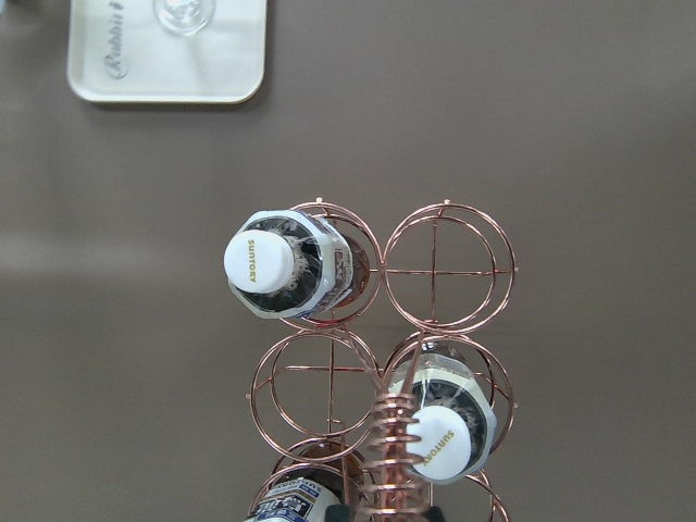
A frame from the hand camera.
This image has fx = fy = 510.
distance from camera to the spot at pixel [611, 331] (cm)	54
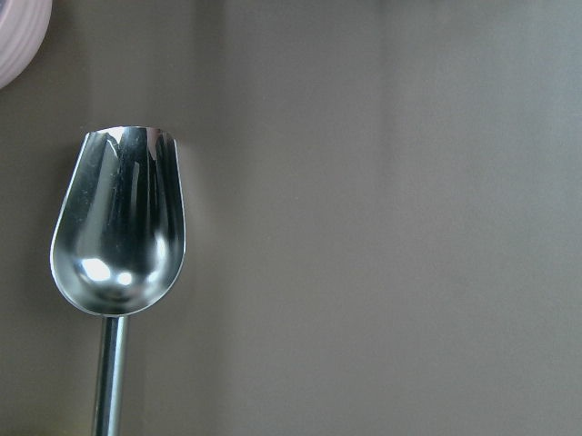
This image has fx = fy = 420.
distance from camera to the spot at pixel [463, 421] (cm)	35
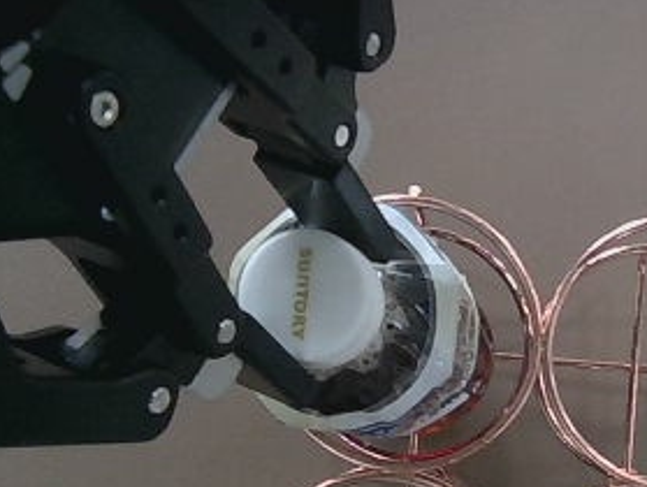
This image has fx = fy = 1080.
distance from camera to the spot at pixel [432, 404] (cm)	29
